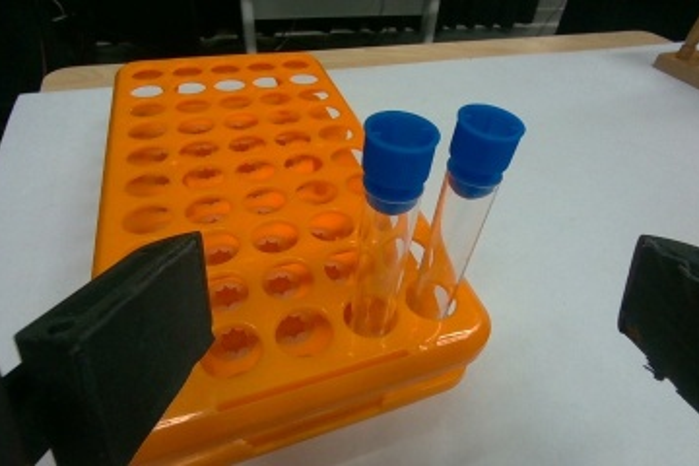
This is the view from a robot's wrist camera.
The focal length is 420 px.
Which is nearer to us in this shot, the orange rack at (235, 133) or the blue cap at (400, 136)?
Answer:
blue cap
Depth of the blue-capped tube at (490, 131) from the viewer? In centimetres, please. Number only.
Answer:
10.3
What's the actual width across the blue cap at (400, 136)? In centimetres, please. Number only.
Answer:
1.4
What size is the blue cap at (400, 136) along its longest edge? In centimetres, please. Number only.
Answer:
2.3
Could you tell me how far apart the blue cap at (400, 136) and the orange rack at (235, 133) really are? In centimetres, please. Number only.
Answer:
14.7
